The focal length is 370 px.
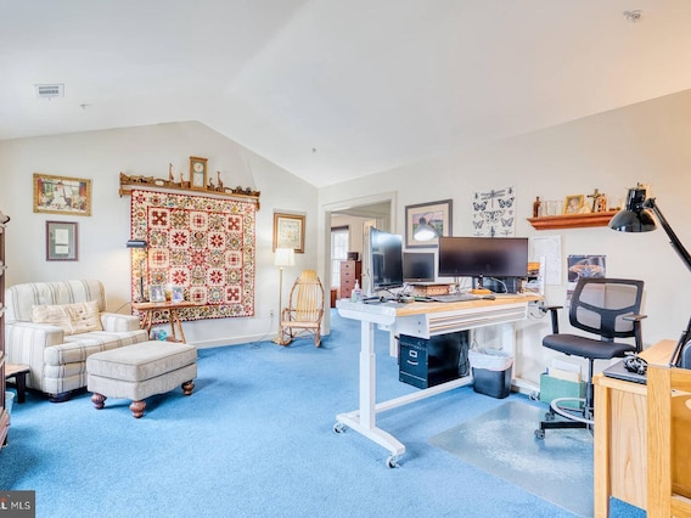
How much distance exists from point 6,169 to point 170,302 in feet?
6.55

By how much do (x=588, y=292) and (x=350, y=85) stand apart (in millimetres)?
2525

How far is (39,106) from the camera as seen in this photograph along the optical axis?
2.99m

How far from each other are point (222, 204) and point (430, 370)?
10.8 ft

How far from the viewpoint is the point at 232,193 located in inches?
192

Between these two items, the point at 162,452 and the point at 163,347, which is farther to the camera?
the point at 163,347

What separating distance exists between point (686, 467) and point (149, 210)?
476 centimetres

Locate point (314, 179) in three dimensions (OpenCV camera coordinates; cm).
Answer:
(-47, -119, 548)

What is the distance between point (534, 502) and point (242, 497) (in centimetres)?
140

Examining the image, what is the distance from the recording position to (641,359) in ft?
4.70

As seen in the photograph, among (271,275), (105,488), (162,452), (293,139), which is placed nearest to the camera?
(105,488)

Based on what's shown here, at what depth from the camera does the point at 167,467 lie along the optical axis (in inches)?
79.1

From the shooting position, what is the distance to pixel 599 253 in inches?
113

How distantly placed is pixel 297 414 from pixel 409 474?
1.02 metres

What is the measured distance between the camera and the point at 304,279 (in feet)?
17.4

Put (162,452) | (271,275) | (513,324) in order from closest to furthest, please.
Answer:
(162,452) < (513,324) < (271,275)

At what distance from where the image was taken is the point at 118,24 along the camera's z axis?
2106 millimetres

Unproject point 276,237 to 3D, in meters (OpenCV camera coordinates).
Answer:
(-1.00, -0.31, 5.33)

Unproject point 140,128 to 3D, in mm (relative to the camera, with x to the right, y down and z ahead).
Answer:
(-2398, -1529, 4267)

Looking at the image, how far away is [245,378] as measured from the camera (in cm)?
352

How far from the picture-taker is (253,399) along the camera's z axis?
300cm

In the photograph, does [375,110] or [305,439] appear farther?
[375,110]

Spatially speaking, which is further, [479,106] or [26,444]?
[479,106]
